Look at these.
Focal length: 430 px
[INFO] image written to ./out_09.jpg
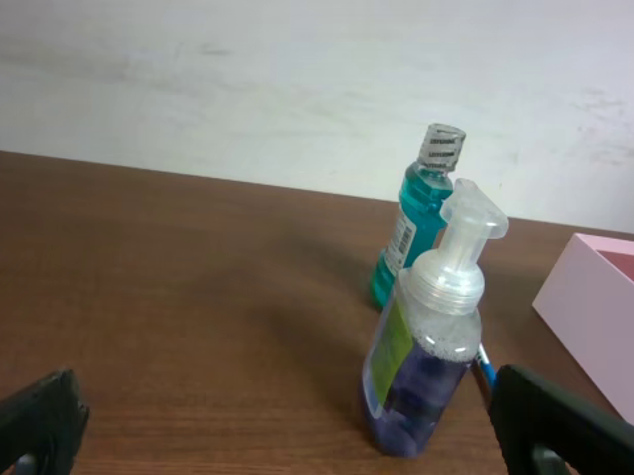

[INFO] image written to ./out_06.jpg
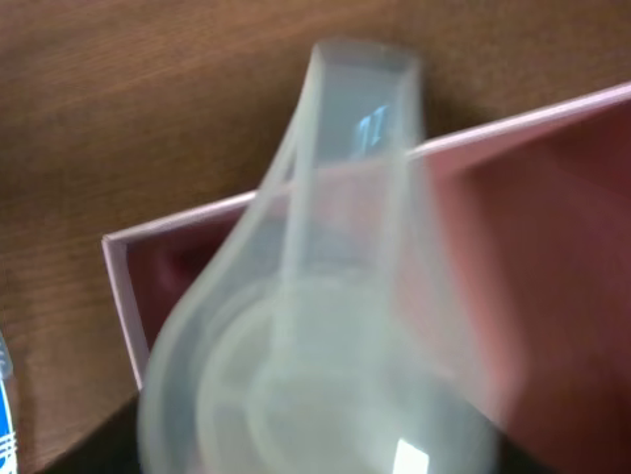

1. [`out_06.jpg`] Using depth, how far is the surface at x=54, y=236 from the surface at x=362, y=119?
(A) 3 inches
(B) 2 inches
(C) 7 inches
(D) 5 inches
(C) 7 inches
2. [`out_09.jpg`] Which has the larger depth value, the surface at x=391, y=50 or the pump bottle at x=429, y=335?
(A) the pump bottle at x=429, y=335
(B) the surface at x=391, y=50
(B) the surface at x=391, y=50
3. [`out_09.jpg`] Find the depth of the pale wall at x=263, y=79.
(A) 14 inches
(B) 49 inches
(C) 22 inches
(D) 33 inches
(C) 22 inches
